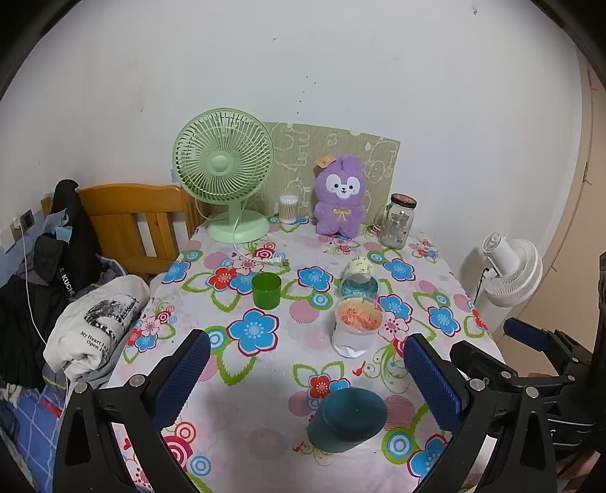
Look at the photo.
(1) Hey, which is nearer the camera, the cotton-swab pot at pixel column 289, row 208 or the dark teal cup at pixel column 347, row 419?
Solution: The dark teal cup is closer.
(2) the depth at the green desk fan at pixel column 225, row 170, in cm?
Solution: About 42 cm.
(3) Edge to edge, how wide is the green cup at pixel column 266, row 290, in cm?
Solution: I'd estimate 5 cm.
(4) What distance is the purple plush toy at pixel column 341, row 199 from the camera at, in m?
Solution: Close to 0.59 m.
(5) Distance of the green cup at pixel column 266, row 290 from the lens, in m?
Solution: That's 0.42 m.
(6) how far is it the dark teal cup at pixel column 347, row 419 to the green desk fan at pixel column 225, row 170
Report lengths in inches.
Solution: It's about 18 in.
